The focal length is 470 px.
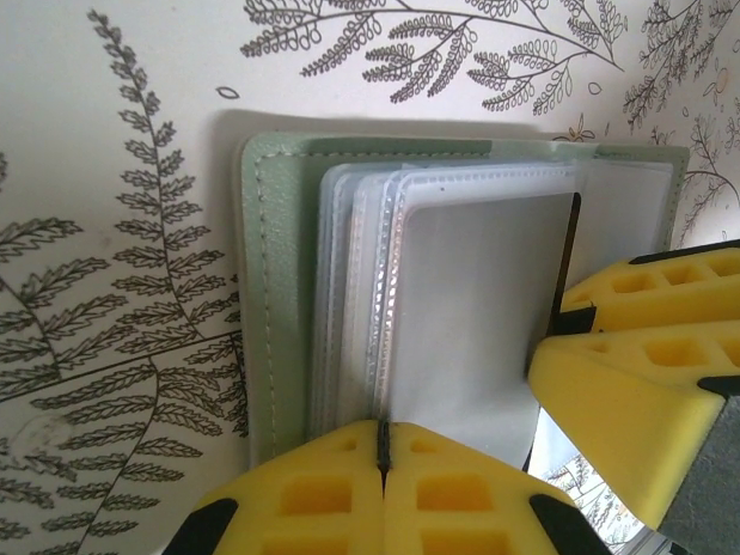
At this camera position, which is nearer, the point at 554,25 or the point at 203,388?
the point at 203,388

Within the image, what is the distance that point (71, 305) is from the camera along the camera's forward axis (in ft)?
0.21

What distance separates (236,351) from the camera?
8.3 cm

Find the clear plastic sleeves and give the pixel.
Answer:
(359, 286)

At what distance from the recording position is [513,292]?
11.2cm

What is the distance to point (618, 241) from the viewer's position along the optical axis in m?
0.14

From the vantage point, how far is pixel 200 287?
7.6 cm

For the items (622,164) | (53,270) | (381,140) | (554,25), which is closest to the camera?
(53,270)

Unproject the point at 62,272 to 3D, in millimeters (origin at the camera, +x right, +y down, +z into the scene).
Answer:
(-42, -1, 64)

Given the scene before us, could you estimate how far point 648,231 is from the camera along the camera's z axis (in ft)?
0.51

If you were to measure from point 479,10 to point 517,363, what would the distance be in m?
0.08

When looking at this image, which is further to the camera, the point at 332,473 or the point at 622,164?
the point at 622,164

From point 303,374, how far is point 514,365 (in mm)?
60

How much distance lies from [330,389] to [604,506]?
197 millimetres

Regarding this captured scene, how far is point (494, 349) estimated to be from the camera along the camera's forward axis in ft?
0.37

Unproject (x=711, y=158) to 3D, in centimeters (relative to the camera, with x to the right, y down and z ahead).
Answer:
(13.8, -4.8, 18.5)

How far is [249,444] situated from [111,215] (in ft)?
0.16

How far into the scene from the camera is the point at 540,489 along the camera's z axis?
65mm
